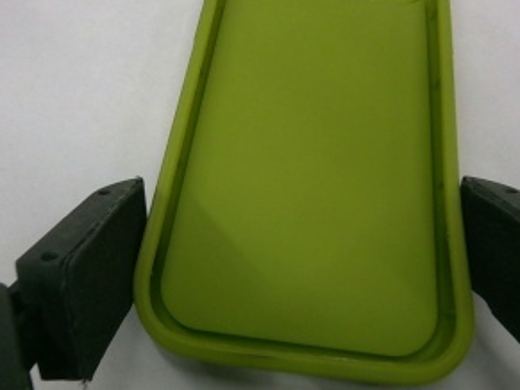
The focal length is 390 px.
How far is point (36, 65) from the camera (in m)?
0.13
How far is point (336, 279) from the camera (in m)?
0.08
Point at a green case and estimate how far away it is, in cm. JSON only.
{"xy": [302, 269], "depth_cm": 8.5}
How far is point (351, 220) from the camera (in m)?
0.09
